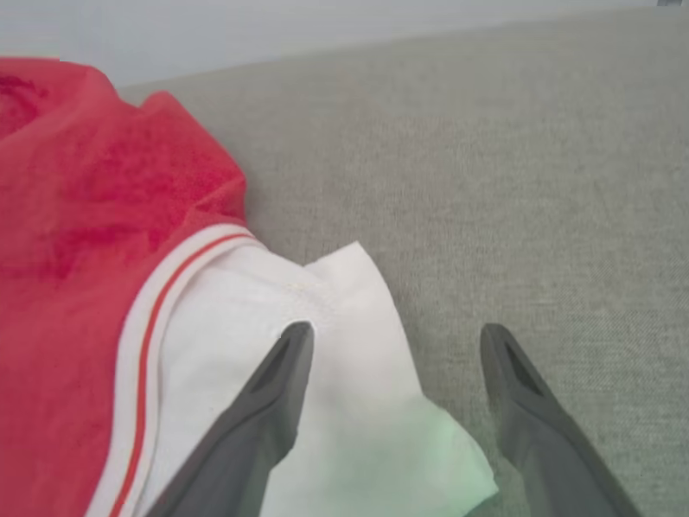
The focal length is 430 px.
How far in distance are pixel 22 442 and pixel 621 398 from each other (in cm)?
19.9

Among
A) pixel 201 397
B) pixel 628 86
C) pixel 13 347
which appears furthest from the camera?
pixel 628 86

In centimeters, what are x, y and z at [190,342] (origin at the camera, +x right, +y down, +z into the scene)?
(-5.1, 2.9, 15.0)

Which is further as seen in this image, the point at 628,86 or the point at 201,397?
the point at 628,86

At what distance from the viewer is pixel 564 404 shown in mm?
131

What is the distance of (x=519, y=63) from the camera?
25.1cm

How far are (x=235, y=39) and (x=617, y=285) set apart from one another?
1.606ft

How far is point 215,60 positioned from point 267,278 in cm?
45.6

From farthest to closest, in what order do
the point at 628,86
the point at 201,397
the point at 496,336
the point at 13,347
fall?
1. the point at 628,86
2. the point at 13,347
3. the point at 201,397
4. the point at 496,336

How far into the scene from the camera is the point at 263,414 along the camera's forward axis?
8.1 cm

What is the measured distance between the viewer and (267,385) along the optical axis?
8.8 centimetres

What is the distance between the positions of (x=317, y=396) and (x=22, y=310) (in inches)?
5.26

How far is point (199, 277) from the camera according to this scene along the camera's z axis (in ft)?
0.521

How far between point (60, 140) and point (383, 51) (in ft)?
0.672

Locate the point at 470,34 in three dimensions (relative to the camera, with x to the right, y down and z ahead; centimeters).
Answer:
(8.8, -15.7, 29.1)

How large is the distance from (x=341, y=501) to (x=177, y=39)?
1.762 ft

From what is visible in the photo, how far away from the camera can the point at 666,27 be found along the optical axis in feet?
0.810

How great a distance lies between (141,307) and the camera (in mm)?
155

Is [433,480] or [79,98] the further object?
[79,98]

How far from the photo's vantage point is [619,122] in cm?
19.8

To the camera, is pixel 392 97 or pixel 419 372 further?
pixel 392 97

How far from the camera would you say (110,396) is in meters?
0.152

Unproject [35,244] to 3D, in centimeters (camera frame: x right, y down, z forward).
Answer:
(-13.0, -0.6, 19.3)
